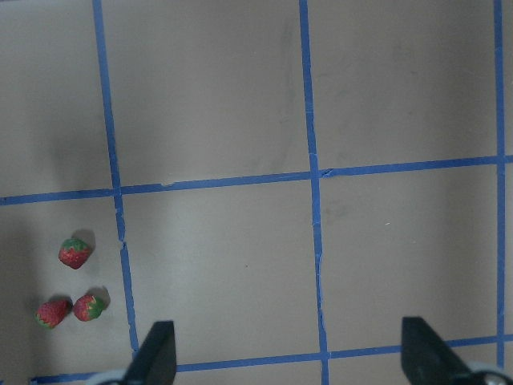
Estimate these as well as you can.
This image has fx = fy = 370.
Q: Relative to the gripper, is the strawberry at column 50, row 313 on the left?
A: yes
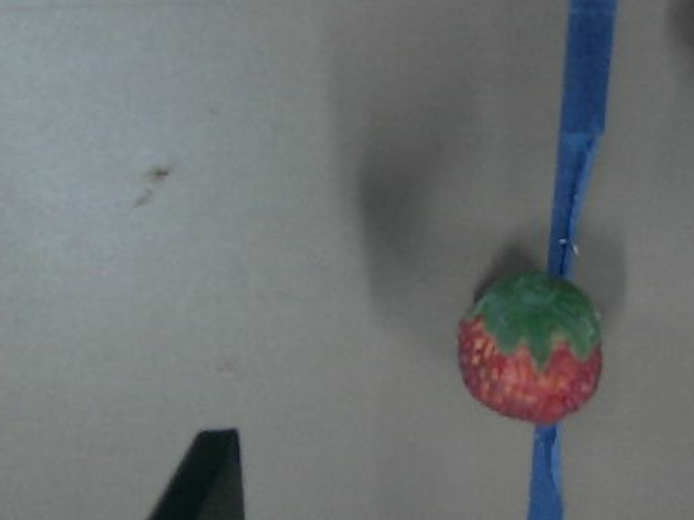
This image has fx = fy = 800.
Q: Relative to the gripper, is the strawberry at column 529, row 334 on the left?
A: no
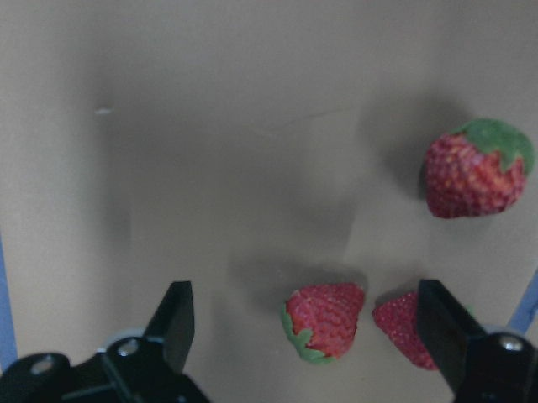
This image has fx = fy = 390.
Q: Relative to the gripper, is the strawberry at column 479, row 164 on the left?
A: no
